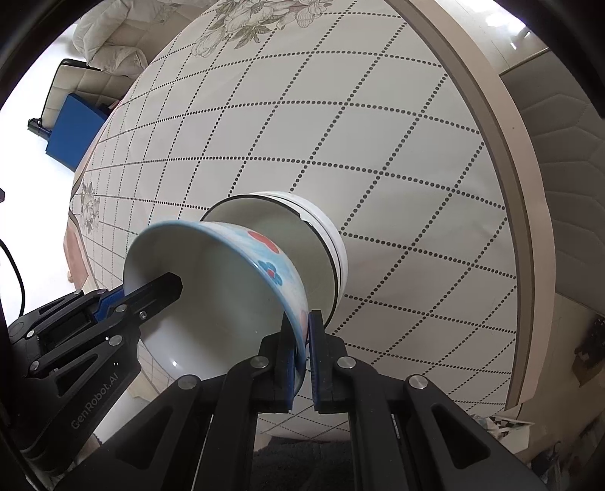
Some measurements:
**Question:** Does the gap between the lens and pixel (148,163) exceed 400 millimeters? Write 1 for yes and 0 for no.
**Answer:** 0

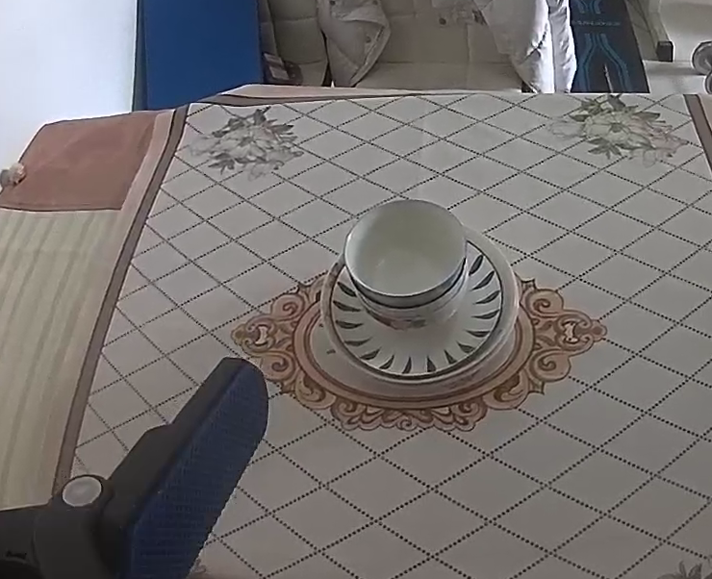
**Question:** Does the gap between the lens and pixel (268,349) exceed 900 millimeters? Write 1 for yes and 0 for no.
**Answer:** 0

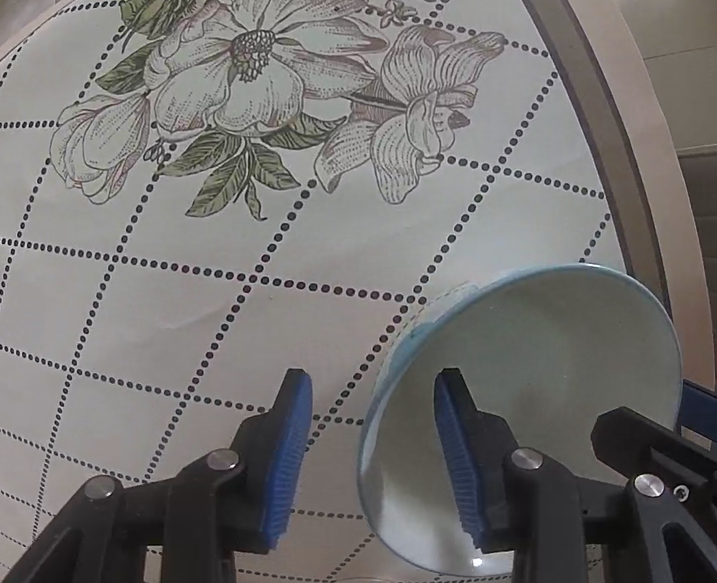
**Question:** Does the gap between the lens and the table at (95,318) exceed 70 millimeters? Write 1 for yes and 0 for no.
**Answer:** 1

